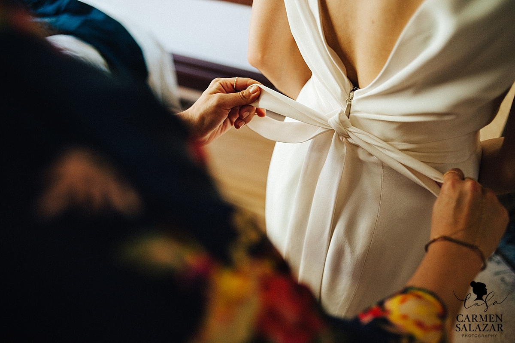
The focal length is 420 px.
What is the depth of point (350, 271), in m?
0.664
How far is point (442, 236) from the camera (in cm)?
47.2
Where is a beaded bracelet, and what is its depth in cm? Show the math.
Location: (461, 244)
Opposite edges: (433, 238), (484, 255)
Span in pixels = sqrt((484 - 433)**2 + (255 - 238)**2) = 54 px
Real span ~ 6.0 cm
Distance = focal length * real span / span in pixels = 420 * 6.0 / 54 = 46.7 cm
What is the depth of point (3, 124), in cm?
26.3
